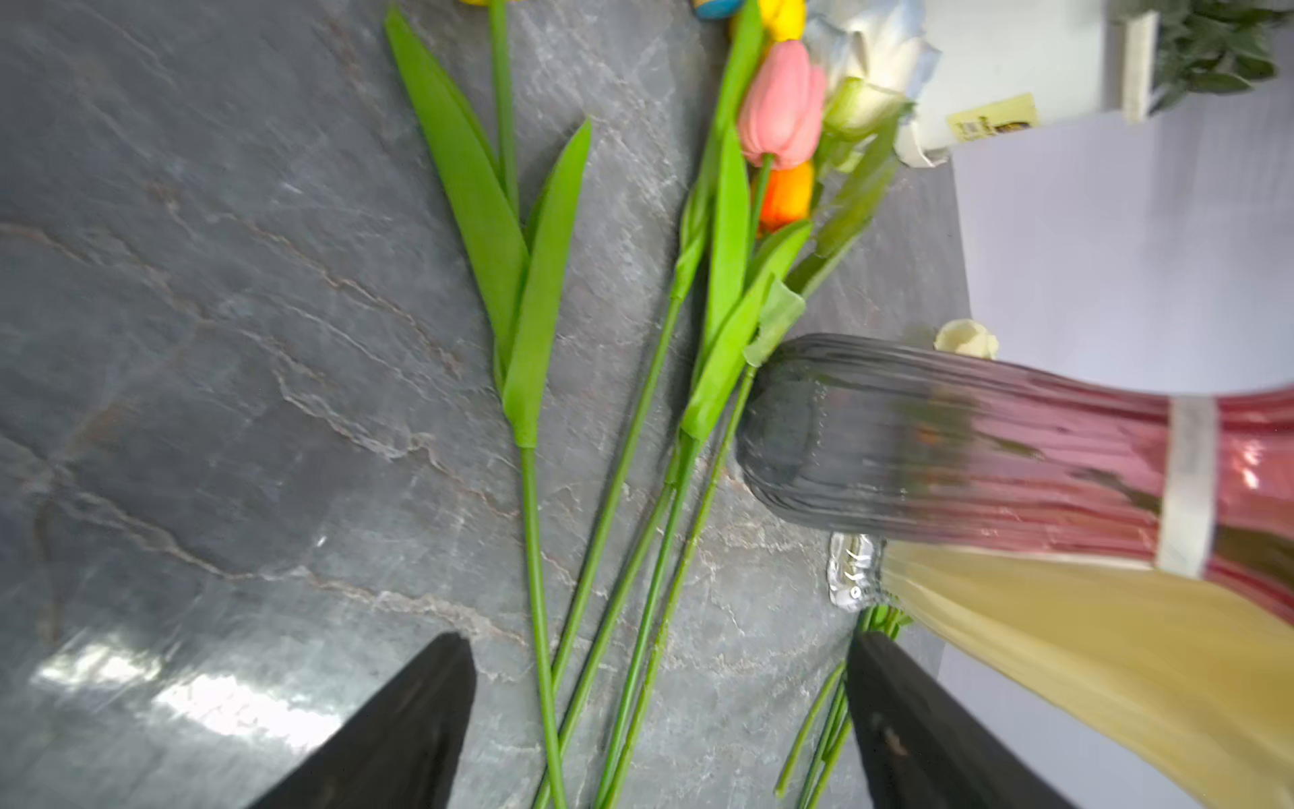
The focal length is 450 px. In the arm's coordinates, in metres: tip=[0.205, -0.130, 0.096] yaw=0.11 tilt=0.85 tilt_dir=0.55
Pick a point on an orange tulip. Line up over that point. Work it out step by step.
Orange tulip: pixel (788, 195)
Where the gripper would land: (473, 532)
Gap right in the image ~ 0.145 m
Gap up in the image ~ 0.122 m
Image right, in the arm's axes = (cos(yaw), sin(yaw)) = (cos(0.11), sin(0.11)) = (0.994, 0.110)
Image up, in the arm's axes = (-sin(yaw), cos(yaw)) = (-0.110, 0.994)
Move = gap right * image right + gap up * image up = 0.145 * (0.994, 0.110) + 0.122 * (-0.110, 0.994) = (0.131, 0.137) m
Target = tip + move = (0.205, -0.130) + (0.131, 0.137) = (0.336, 0.007) m
Distance to move = sqrt(0.131**2 + 0.137**2) = 0.190 m
Lined up before the move (within 0.02 m)? 0.190 >= 0.02, so no
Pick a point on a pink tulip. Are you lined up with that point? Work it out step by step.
Pink tulip: pixel (779, 125)
Where the gripper would land: (473, 532)
Gap right in the image ~ 0.120 m
Gap up in the image ~ 0.142 m
Image right, in the arm's axes = (cos(yaw), sin(yaw)) = (cos(0.11), sin(0.11)) = (0.994, 0.110)
Image up, in the arm's axes = (-sin(yaw), cos(yaw)) = (-0.110, 0.994)
Move = gap right * image right + gap up * image up = 0.120 * (0.994, 0.110) + 0.142 * (-0.110, 0.994) = (0.104, 0.154) m
Target = tip + move = (0.205, -0.130) + (0.104, 0.154) = (0.309, 0.024) m
Distance to move = sqrt(0.104**2 + 0.154**2) = 0.186 m
Lined up (within 0.02 m)? 0.186 >= 0.02, so no
